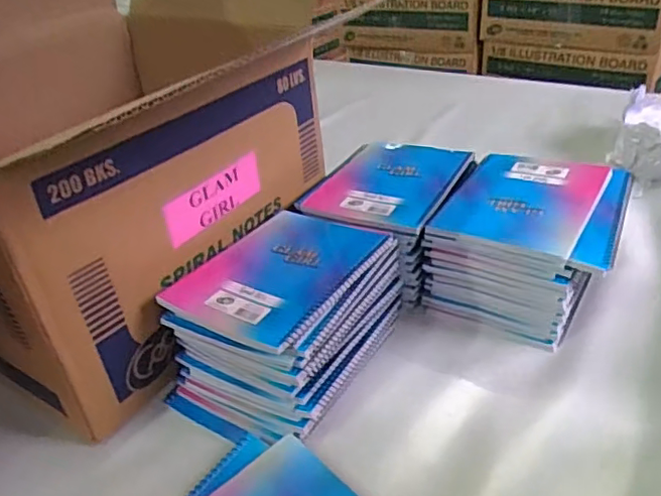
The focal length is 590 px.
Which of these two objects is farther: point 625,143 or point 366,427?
point 625,143

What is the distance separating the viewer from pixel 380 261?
0.614 metres

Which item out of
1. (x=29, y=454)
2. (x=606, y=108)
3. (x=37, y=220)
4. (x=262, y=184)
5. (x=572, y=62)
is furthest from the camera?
(x=572, y=62)

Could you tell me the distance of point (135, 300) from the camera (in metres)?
0.570

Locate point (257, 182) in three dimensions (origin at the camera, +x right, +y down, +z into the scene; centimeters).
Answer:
(-8.4, -7.5, 68.2)

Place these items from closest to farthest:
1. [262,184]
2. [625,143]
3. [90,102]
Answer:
[262,184], [90,102], [625,143]

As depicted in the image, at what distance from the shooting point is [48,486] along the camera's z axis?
1.703 ft

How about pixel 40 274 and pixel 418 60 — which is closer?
pixel 40 274

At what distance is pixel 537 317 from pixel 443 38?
1152mm

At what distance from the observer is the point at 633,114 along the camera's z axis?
959 millimetres

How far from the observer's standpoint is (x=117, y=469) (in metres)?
0.541

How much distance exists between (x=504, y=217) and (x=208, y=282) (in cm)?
32.1

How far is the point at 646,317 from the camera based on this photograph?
64.3 centimetres

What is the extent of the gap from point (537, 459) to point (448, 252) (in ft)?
0.740

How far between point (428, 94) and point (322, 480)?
0.954 metres

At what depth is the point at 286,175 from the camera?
72.4 cm

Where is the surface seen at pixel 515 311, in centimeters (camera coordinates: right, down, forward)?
(20.2, 6.9, 64.6)

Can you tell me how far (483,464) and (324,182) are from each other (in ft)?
1.267

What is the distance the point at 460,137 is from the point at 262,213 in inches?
19.94

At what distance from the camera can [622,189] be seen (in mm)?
675

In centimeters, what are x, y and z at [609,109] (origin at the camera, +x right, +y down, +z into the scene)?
(51.2, -25.5, 108.9)

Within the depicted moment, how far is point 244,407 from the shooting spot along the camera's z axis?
0.579m
